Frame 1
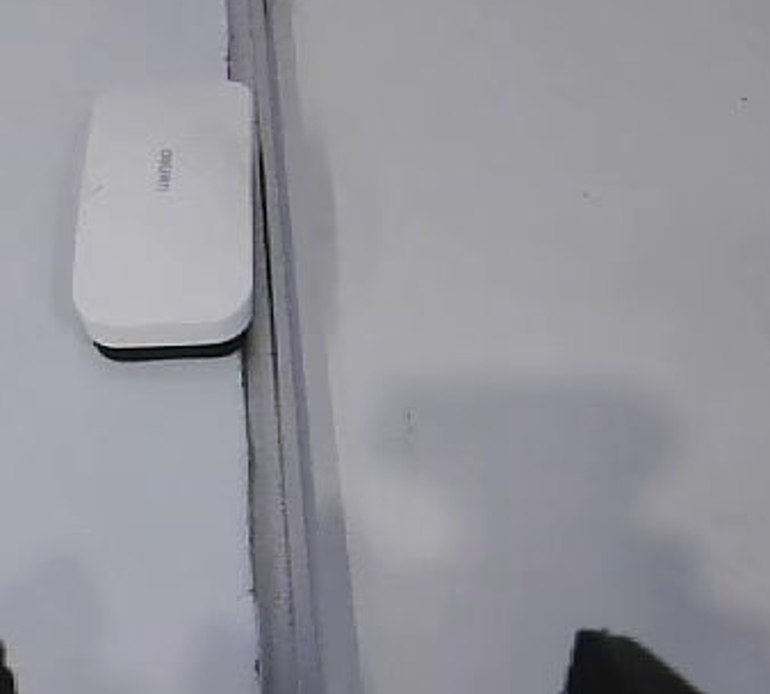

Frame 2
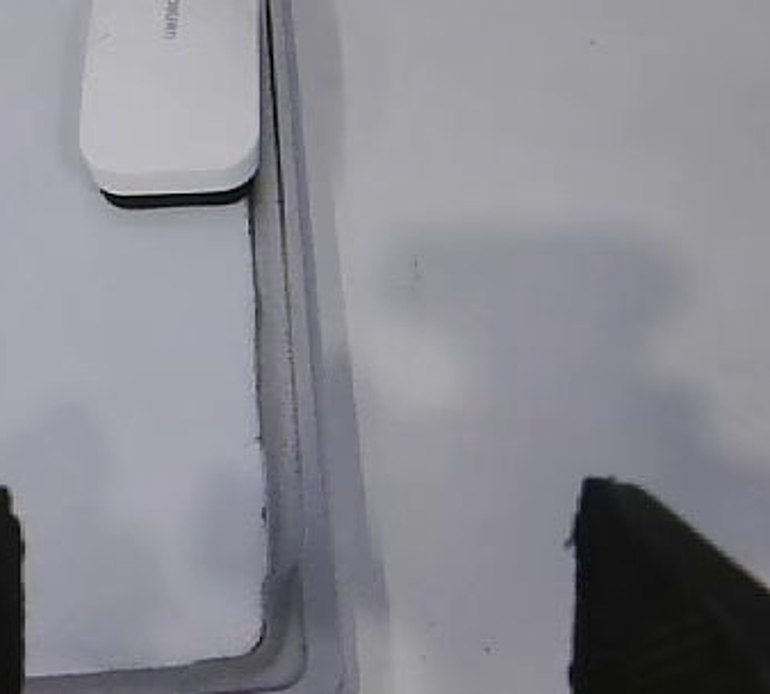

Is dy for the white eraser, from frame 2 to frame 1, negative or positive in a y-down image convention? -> positive
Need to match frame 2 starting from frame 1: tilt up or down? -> down
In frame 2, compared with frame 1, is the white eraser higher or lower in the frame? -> higher
